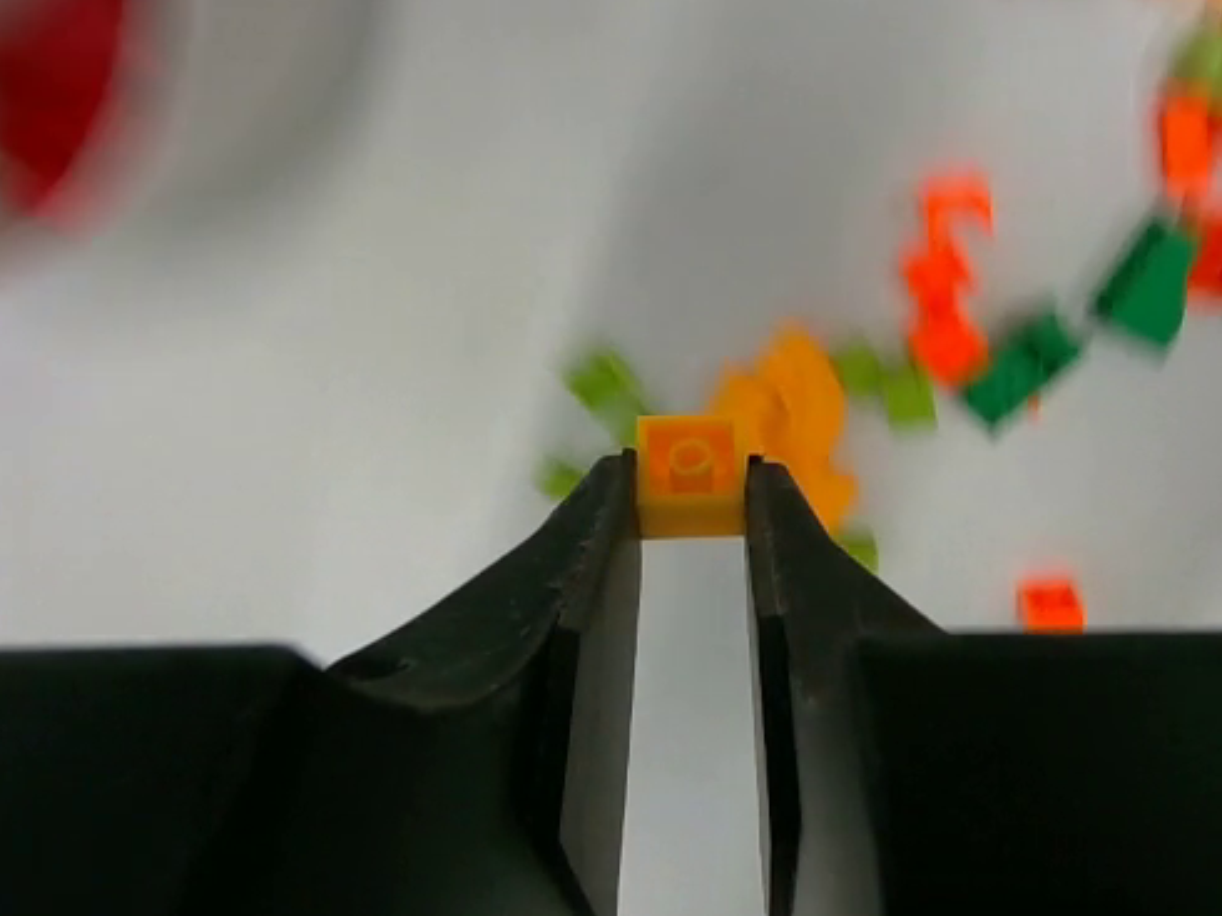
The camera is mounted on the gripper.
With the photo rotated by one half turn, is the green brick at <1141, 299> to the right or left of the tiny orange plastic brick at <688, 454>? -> left
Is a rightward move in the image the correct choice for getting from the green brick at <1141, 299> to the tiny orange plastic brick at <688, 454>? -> no
